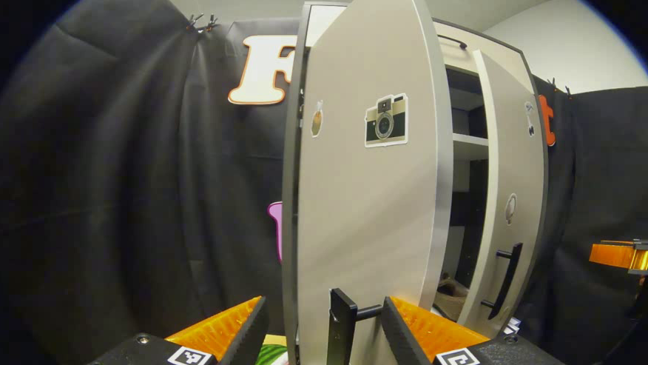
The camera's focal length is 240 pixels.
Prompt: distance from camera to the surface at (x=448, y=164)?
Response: Its depth is about 11.6 centimetres.

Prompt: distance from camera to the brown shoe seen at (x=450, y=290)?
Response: Its depth is about 46.2 centimetres.

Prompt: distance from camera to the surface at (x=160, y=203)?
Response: Its depth is about 54.7 centimetres.

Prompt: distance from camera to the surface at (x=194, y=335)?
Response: Its depth is about 7.3 centimetres.

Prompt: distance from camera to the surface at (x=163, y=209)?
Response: Its depth is about 55.6 centimetres.

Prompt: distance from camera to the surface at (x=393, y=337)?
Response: Its depth is about 9.6 centimetres.

